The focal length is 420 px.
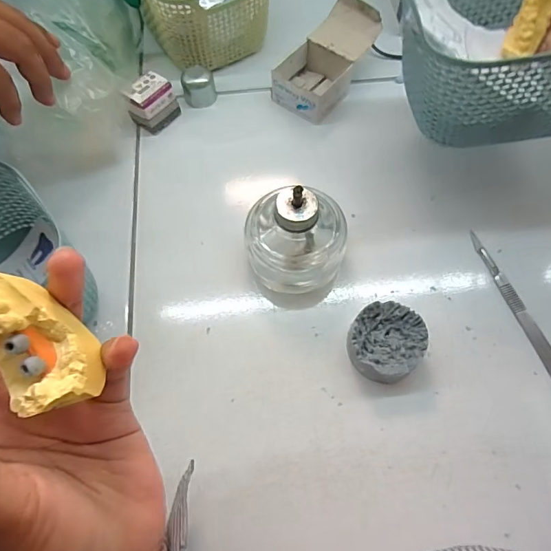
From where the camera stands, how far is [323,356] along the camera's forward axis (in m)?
0.302

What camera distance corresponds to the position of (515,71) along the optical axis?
24.4cm

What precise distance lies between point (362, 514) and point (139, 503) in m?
0.146

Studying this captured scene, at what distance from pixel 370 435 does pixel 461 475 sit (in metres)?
0.061

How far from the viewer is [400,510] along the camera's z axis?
0.261 m

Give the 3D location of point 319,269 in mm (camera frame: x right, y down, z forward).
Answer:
(34, -4, 318)

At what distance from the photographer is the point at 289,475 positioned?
27.1 centimetres

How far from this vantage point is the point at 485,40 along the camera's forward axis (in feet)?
0.996

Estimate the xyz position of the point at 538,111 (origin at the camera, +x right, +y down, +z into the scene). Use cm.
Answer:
(17.8, -11.1, 27.5)

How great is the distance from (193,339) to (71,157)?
0.177 m

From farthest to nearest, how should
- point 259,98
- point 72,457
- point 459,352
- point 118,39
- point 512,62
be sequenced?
point 259,98 > point 118,39 > point 459,352 > point 512,62 > point 72,457

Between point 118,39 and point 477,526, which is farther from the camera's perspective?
point 118,39

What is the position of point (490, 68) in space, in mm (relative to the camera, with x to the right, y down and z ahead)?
(127, -122, 242)

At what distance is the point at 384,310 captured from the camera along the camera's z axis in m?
0.295

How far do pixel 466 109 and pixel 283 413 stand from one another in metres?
0.237

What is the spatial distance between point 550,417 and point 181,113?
0.388m

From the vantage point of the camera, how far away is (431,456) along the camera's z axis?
273mm

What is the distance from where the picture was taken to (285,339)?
0.308 m

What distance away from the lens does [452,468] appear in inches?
10.64

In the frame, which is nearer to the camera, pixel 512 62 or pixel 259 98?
pixel 512 62

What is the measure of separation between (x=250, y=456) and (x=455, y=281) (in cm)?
19.9

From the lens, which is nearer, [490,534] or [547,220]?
[490,534]

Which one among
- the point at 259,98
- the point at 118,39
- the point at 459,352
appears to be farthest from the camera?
the point at 259,98
